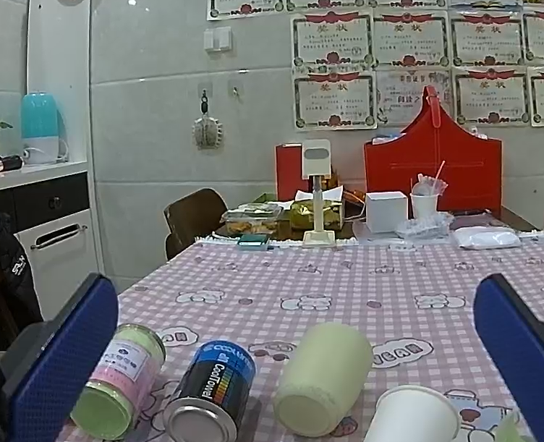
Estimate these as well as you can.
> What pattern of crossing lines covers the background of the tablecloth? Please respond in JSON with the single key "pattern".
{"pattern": "checked"}
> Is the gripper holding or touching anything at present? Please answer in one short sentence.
The gripper does not appear to be holding anything between its jaws.
> is the point at (360,99) behind the blue can at (211,395) depth-wise
yes
> Does the white box at (385,213) appear closer to the camera than the cream cup at (323,378) in this picture?
no
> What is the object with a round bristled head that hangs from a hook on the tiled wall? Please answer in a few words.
A hairbrush
